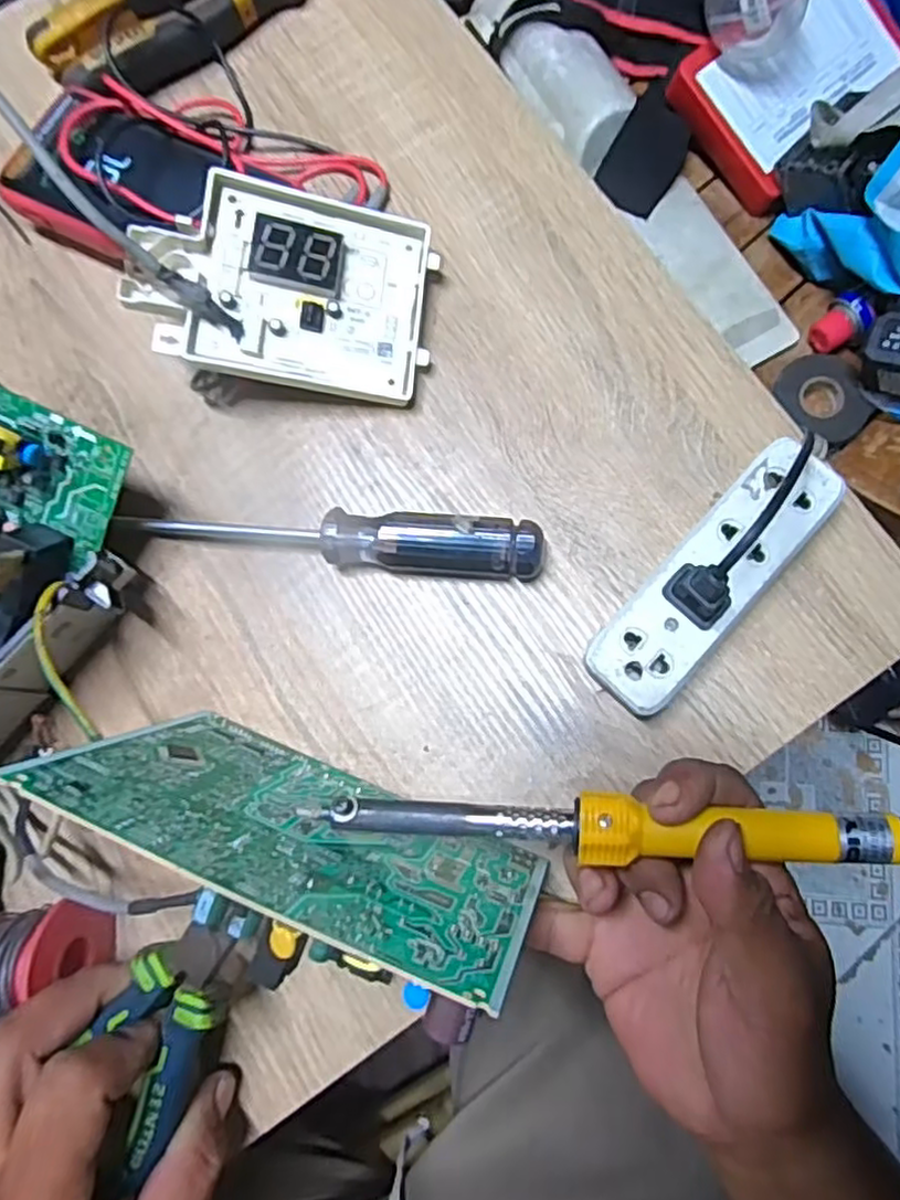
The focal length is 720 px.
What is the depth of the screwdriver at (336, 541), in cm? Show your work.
Edges: (112, 521), (546, 550)
True span across the line of sight ≈ 20.8 cm
Span in the image = √((546 - 112)² + (550 - 521)²) = 435 px
Depth = focal length × true span / span in the image = 720 × 20.8 / 435 = 34.4 cm
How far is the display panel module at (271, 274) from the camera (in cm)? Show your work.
Edges: (119, 284), (431, 361)
True span across the line of sight ≈ 15.4 cm
Span in the image = √((431 - 119)² + (361 - 284)²) = 321 px
Depth = focal length × true span / span in the image = 720 × 15.4 / 321 = 34.5 cm
